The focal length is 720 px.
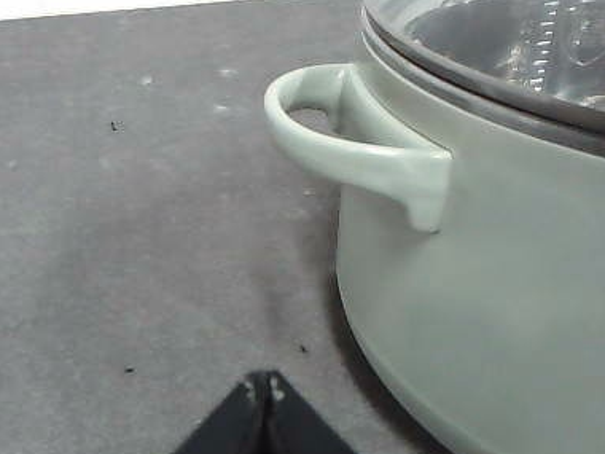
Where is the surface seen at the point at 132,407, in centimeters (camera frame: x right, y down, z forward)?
(-6.6, 7.0, 27.7)

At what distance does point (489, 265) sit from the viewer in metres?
0.19

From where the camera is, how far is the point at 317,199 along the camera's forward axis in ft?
1.33

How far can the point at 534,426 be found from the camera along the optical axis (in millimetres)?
206

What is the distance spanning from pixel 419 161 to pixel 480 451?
98mm

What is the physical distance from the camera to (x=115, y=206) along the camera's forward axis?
1.320 feet

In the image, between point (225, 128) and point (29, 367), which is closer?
point (29, 367)

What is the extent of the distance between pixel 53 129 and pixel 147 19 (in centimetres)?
24.1

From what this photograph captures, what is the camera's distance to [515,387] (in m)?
0.20

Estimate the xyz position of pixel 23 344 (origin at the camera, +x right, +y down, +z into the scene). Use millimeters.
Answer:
(-121, 51, 305)

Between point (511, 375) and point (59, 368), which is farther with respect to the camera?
point (59, 368)

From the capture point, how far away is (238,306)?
32.8 cm

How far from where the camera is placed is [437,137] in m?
0.19

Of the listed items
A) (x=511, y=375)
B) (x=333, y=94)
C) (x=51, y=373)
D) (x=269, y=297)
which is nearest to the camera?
(x=511, y=375)

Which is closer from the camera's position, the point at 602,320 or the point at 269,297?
the point at 602,320

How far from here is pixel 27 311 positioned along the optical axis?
324 millimetres

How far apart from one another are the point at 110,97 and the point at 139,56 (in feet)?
0.29

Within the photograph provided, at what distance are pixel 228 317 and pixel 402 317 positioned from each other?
0.368 ft

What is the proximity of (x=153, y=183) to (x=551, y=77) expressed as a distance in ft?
0.73

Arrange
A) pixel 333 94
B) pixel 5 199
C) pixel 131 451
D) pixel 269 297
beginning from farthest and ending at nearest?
pixel 5 199 → pixel 269 297 → pixel 131 451 → pixel 333 94

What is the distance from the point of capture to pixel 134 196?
0.41 metres

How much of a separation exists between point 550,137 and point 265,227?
22.9 cm

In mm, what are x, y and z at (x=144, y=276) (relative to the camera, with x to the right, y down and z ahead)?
(-77, 24, 347)
